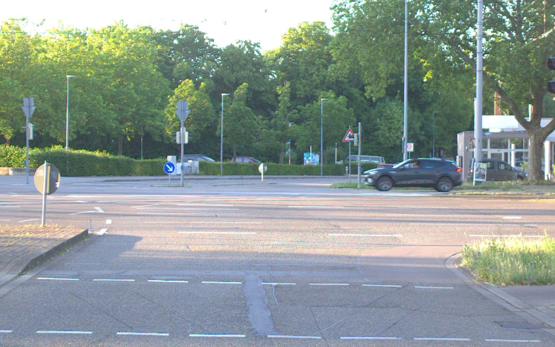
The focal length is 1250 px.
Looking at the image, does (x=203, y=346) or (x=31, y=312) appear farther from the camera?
(x=31, y=312)

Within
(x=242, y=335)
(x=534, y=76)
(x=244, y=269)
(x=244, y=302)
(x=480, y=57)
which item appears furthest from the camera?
(x=480, y=57)

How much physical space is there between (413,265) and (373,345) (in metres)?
8.08

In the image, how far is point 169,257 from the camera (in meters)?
19.3

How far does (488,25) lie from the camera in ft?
216

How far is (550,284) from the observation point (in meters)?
16.5

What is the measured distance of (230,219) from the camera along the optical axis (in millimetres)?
28789

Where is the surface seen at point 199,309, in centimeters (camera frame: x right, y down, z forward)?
(-84, 145, 1342)

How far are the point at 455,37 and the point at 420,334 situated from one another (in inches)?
2113

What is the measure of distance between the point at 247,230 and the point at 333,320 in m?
13.0

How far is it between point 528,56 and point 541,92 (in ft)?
15.2

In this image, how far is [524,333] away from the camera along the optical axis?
40.4 feet

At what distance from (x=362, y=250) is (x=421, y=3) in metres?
45.5

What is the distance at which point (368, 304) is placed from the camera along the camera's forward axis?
1415 cm

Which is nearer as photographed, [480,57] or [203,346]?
[203,346]

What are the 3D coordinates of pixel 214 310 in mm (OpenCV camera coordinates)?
(-664, 1439, 13237)

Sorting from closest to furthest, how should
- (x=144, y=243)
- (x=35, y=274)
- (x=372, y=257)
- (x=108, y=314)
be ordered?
(x=108, y=314)
(x=35, y=274)
(x=372, y=257)
(x=144, y=243)

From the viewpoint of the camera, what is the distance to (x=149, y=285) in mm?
15328

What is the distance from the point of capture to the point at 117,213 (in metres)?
30.6

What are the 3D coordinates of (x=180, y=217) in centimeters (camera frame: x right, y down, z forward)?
(-228, 102, 2953)

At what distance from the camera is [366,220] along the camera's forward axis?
2935 centimetres

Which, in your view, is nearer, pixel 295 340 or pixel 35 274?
pixel 295 340

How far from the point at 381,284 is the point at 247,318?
4.06 meters
